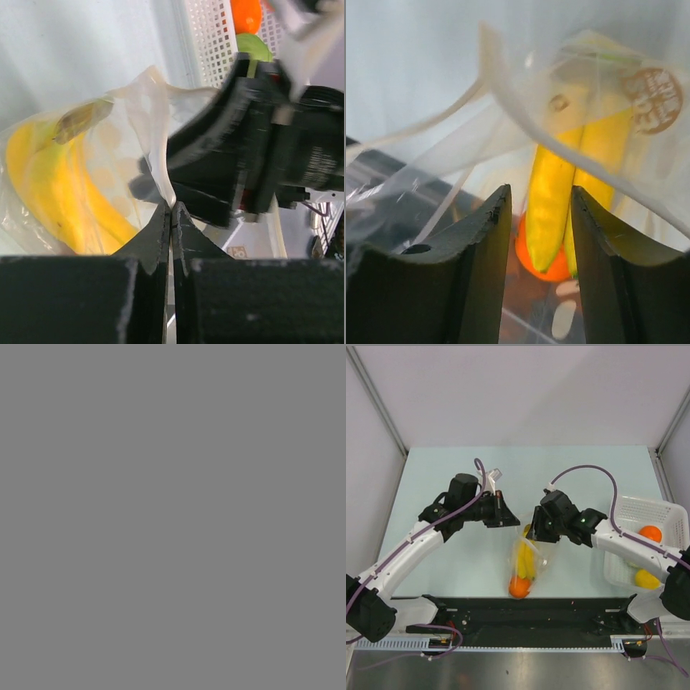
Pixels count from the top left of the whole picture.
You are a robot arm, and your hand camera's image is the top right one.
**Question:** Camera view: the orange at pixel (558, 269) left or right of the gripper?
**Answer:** right

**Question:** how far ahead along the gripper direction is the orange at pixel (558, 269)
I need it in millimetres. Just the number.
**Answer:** 13

